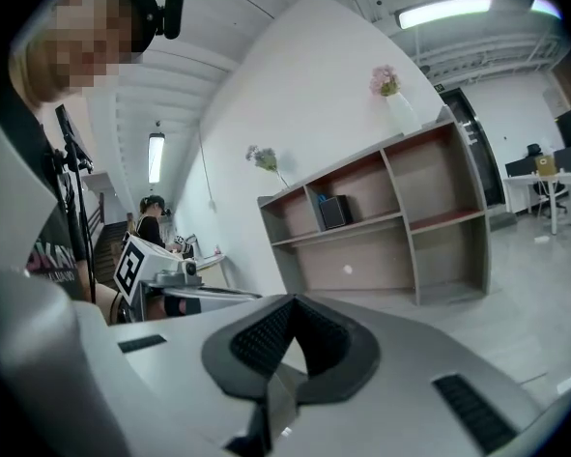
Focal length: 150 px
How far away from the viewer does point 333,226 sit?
1.7 feet
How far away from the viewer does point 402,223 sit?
1.4 feet
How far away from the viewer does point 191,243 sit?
7.9 feet
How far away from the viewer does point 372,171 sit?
1.5 feet
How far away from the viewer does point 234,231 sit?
4.3 feet
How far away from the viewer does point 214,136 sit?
4.2 feet
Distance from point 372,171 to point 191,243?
9.4 feet
